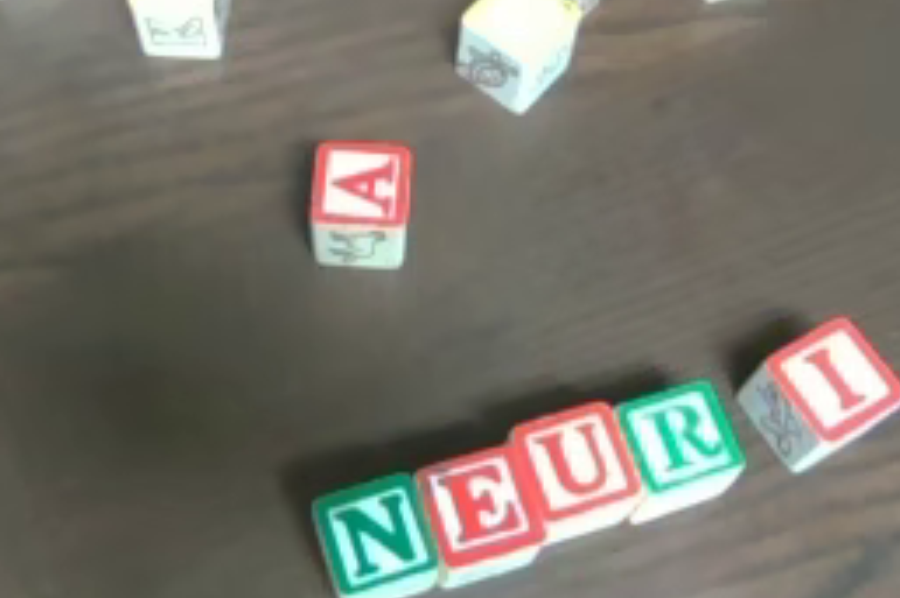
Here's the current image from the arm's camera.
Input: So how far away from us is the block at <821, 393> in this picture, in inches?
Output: ~12.8 in
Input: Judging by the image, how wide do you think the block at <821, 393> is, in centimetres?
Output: ~3.9 cm
